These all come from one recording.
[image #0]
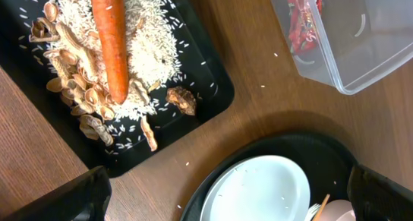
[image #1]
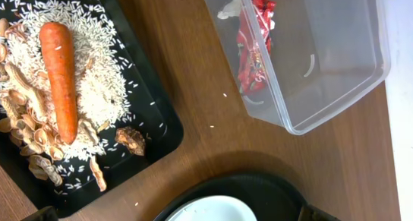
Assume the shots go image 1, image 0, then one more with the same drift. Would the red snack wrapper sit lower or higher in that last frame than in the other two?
higher
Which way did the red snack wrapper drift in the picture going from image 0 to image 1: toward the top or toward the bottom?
toward the bottom
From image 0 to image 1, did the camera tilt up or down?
up
